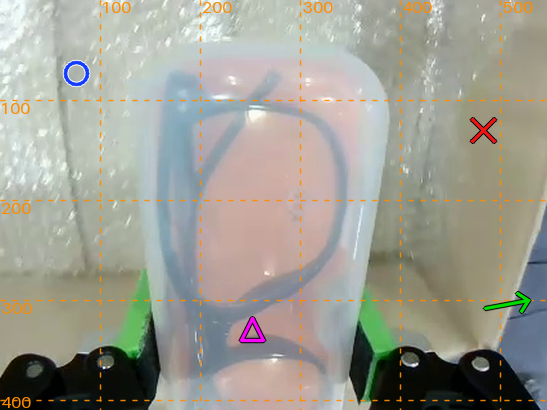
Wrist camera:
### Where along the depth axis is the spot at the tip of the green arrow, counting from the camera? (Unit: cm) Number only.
165.7

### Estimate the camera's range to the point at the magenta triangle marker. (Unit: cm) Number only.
12.0

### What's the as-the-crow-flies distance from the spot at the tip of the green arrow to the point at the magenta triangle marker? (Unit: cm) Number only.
188.7

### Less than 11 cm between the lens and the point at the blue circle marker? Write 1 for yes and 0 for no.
0

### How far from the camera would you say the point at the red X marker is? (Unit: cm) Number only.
22.2

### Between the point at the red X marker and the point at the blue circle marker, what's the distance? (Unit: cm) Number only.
21.9

